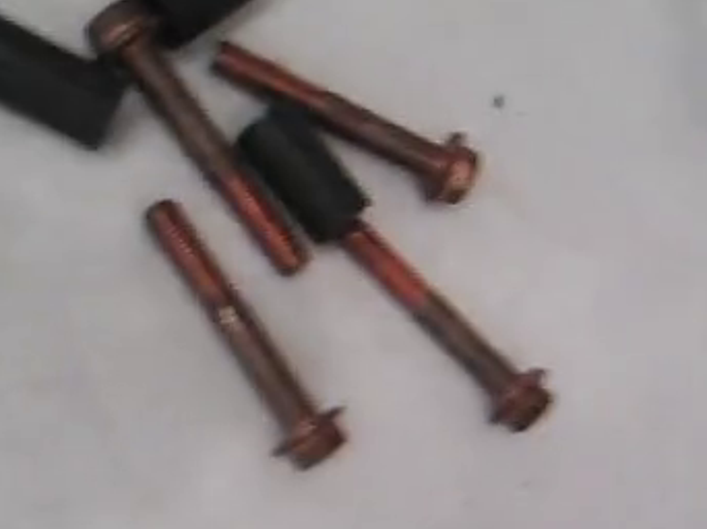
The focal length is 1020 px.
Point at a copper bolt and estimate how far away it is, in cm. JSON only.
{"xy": [315, 439], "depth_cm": 24.7}
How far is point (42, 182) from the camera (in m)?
0.24
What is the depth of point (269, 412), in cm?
25.7
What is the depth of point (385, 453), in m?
0.27
